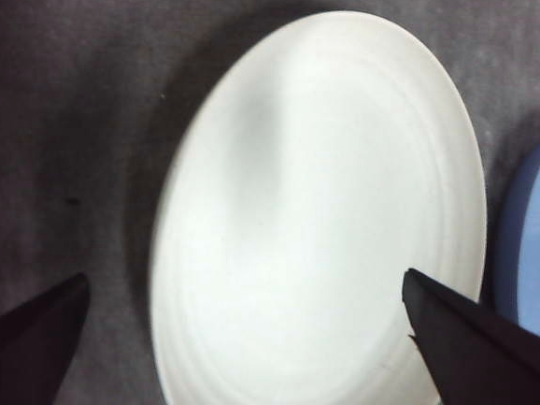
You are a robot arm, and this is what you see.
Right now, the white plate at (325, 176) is 0.098m from the gripper tips.
